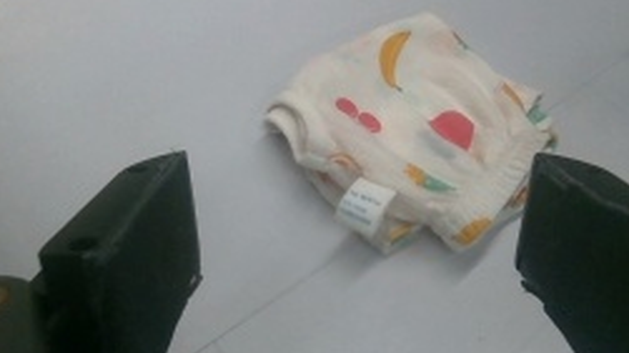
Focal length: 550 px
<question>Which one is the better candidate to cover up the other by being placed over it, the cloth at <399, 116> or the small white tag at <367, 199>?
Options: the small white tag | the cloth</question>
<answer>the cloth</answer>
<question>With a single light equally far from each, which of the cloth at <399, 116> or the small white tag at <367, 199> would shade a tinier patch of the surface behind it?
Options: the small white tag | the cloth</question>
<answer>the small white tag</answer>
